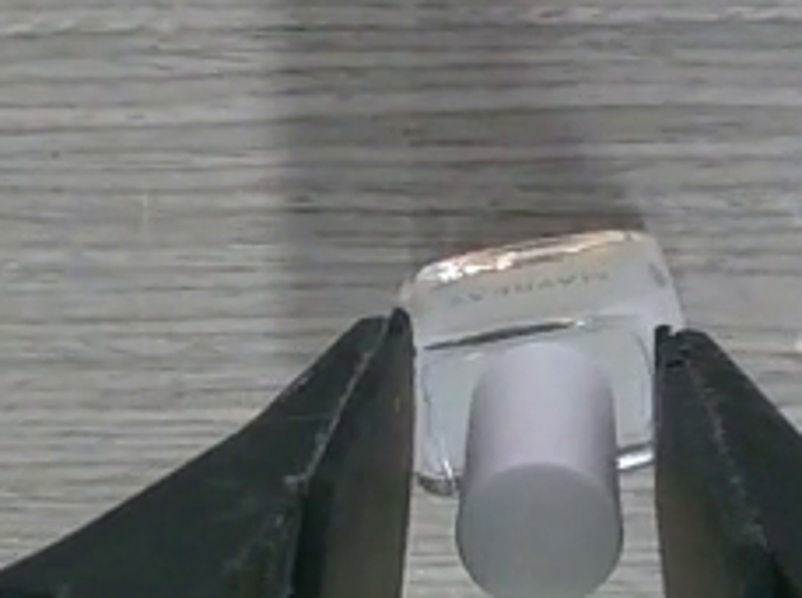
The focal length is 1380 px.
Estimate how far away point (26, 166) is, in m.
0.18
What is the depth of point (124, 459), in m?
0.19
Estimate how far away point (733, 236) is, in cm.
18.6
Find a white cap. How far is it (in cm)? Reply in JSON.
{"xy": [537, 491], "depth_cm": 12.6}
